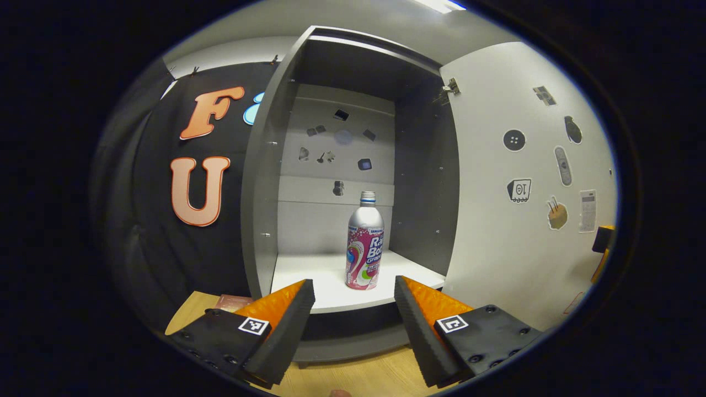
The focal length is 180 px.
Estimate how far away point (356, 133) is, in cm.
50.5
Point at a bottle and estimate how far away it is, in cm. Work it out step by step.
Location: (366, 224)
Edges: (348, 239), (383, 241)
Size in the image = sqrt((383 - 348)^2 + (241 - 239)^2) = 35 px
Real size ≈ 6.1 cm
Distance = focal length * real size / size in the image = 180 * 6.1 / 35 = 31.4 cm
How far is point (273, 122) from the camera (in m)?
0.214
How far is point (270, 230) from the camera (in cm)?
30.2
